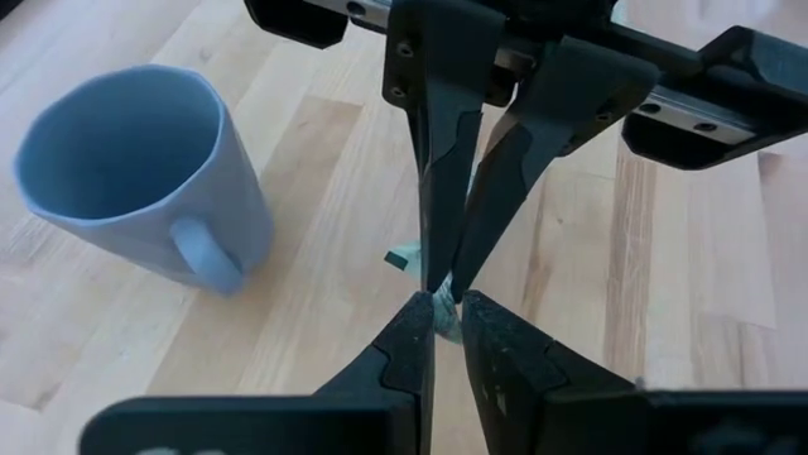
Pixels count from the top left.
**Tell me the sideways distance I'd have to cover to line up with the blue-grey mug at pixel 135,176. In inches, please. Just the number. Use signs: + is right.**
-6.0

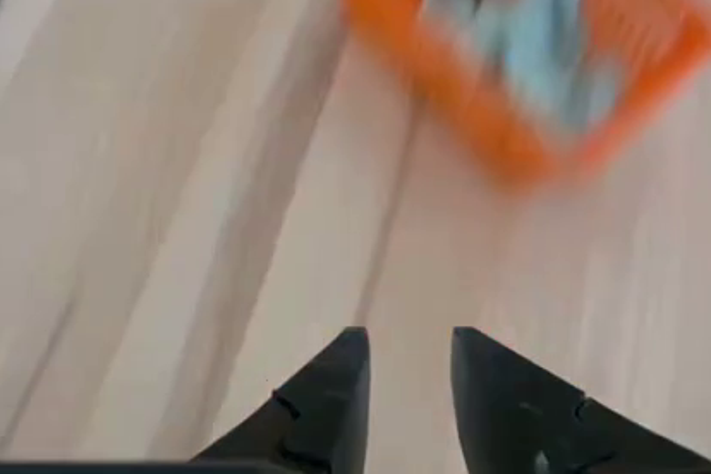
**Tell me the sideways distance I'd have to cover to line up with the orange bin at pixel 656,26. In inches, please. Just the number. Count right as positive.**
5.1

